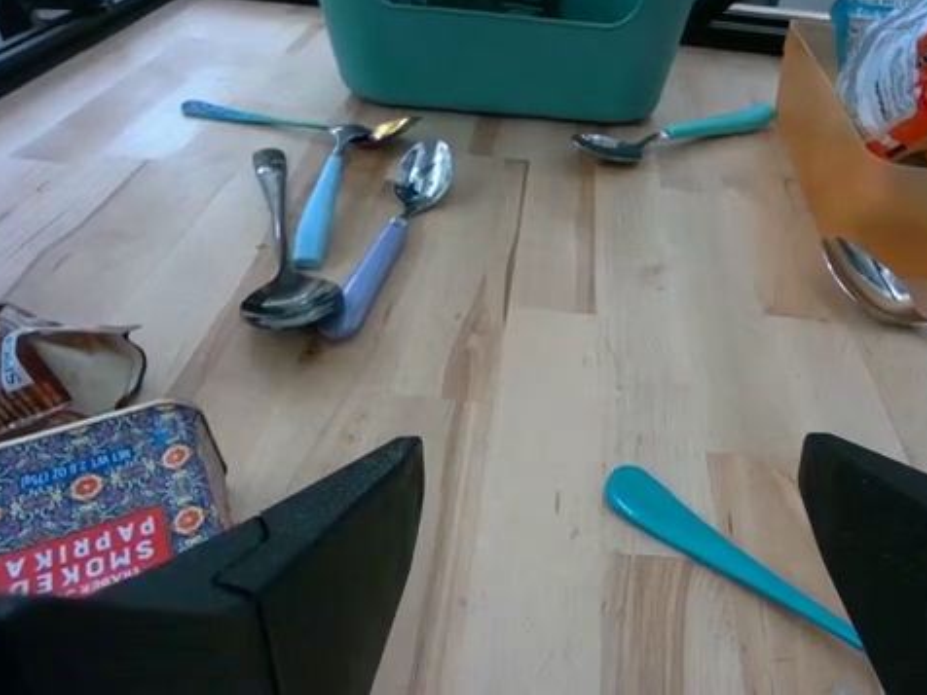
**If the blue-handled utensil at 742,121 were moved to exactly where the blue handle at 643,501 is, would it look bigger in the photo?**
yes

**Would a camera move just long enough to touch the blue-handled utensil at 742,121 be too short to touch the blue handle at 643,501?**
no

